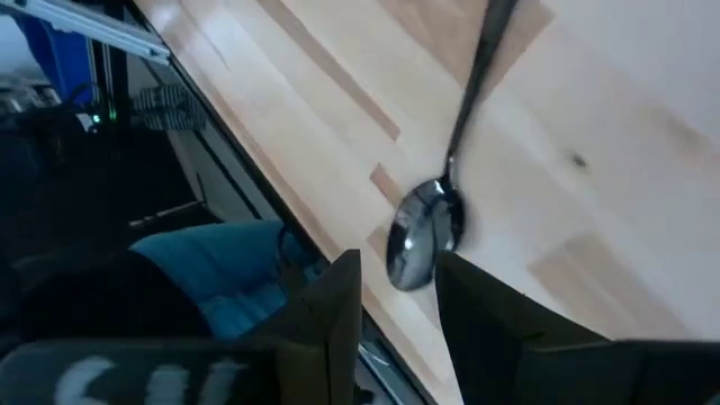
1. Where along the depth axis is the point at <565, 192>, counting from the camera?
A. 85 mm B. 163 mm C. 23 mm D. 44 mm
B.
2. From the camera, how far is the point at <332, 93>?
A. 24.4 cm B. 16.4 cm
A.
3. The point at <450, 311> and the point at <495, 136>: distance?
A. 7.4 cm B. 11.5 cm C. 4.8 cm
B.
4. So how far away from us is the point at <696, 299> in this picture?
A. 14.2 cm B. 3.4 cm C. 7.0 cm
A.
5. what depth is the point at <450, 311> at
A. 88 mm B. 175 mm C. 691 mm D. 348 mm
A.
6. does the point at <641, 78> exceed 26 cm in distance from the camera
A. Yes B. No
B.
